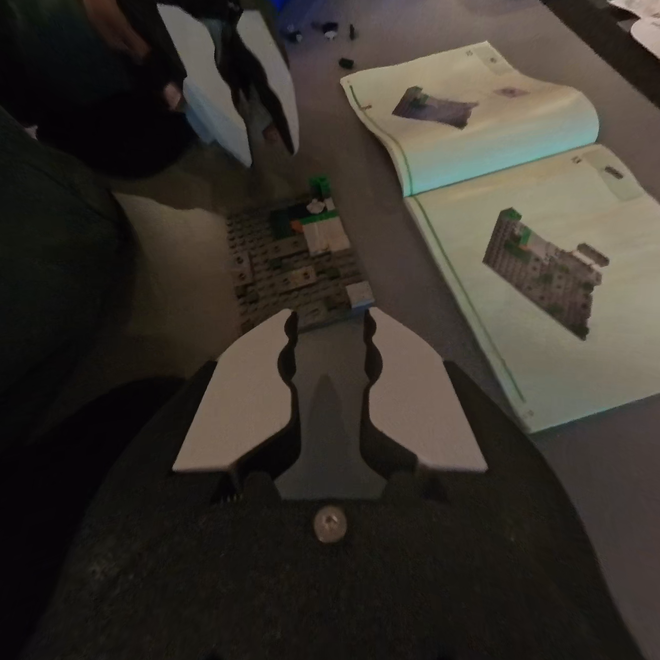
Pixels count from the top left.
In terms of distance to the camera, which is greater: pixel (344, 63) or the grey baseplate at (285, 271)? Pixel (344, 63)
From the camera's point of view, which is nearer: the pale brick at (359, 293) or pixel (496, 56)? The pale brick at (359, 293)
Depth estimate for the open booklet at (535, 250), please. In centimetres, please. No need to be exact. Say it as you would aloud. Twenty-one centimetres
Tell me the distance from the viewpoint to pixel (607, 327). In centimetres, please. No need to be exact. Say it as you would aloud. Eighteen centimetres
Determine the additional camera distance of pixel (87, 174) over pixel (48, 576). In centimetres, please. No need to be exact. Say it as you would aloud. Eleven centimetres
